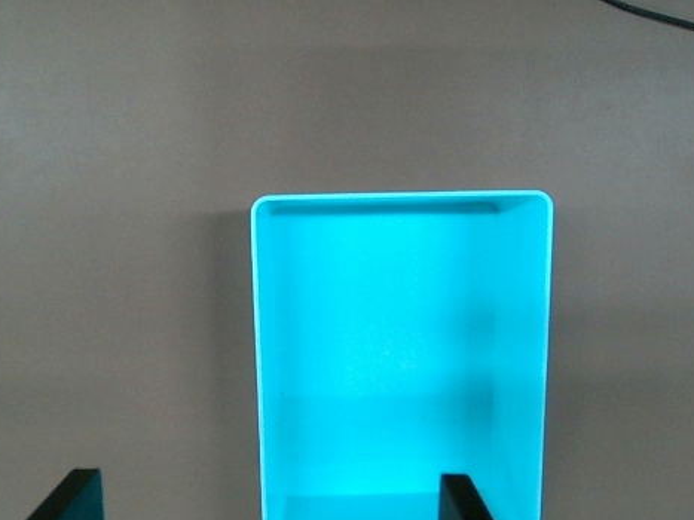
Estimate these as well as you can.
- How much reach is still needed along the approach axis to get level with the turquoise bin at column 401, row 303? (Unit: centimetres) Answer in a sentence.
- In the pointing direction, the distance still to close between the jaws and the turquoise bin is 39 cm.
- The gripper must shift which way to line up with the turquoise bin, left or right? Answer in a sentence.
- Horizontally, the turquoise bin is offset from the gripper to the right.
